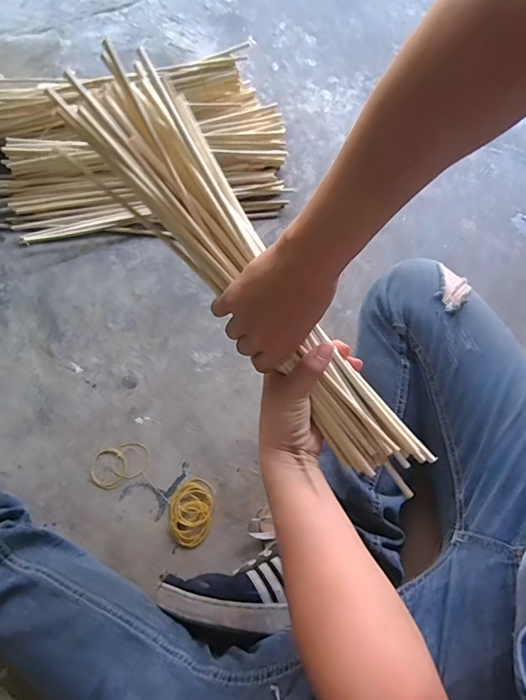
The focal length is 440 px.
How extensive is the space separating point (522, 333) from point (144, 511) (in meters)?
0.635

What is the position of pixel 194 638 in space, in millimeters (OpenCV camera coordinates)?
(-69, 289, 436)

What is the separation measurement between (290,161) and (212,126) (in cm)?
15.9

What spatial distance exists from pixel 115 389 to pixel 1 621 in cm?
29.5

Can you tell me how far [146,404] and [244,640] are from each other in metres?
0.320

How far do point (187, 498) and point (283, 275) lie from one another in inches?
13.86

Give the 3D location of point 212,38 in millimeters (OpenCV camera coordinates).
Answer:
(-111, -689, 963)

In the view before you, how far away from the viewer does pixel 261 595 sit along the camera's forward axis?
459mm

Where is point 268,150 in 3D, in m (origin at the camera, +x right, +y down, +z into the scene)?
(0.009, -0.354, 0.772)

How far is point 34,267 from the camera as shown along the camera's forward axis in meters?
0.703

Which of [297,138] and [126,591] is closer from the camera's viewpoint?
[126,591]

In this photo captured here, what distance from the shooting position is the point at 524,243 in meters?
0.771

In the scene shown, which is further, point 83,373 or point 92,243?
point 92,243

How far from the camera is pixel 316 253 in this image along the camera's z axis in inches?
13.67

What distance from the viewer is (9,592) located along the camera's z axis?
44.3cm

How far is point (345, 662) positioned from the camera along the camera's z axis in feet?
0.980

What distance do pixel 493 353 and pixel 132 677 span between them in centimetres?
49.7

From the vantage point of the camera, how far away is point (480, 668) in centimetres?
36.7

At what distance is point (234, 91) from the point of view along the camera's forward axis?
2.545 ft

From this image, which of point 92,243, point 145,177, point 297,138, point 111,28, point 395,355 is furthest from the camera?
point 111,28

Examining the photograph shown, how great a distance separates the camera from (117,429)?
0.608 meters

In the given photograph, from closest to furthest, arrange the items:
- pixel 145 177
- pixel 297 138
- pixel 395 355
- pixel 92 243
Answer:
1. pixel 145 177
2. pixel 395 355
3. pixel 92 243
4. pixel 297 138
